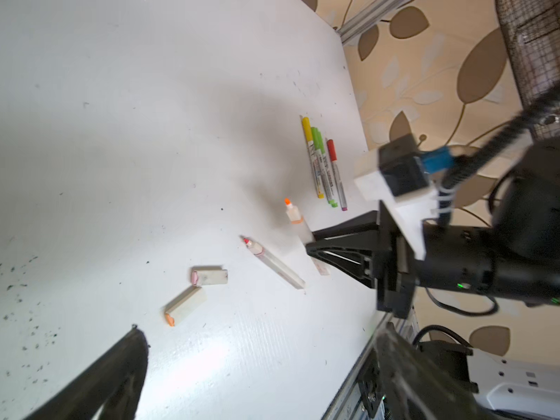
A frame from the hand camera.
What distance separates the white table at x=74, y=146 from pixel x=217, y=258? Close to 154mm.
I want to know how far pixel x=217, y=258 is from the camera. About 248mm.
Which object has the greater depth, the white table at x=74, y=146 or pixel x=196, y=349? Pixel x=196, y=349 is further.
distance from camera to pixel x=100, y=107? About 188mm from the camera.
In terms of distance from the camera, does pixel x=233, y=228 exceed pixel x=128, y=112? Yes
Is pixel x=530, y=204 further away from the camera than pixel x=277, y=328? No
